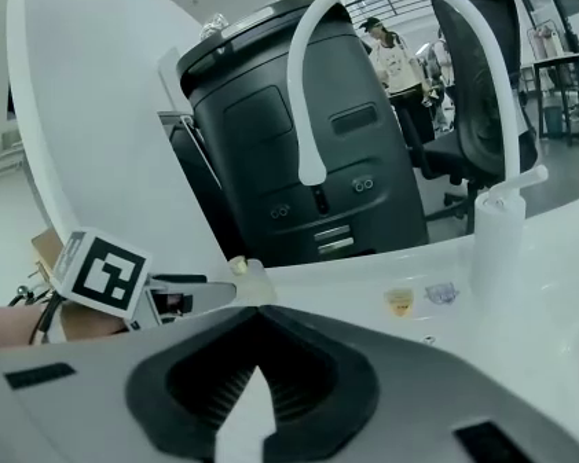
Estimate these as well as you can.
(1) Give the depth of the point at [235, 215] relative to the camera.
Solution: I'd say 62.2 cm.
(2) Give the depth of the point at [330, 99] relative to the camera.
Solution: I'd say 43.5 cm.
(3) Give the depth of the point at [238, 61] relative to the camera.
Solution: I'd say 40.3 cm.
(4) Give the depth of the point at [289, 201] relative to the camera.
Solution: I'd say 54.8 cm.
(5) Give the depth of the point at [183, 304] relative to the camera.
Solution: I'd say 19.8 cm.
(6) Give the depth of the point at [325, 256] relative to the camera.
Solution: I'd say 60.2 cm.
